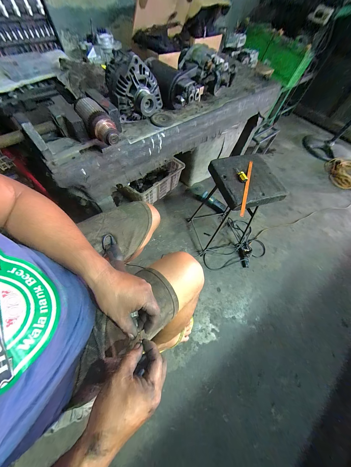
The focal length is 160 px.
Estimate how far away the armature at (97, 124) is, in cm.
44.8
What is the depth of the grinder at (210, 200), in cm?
113.6
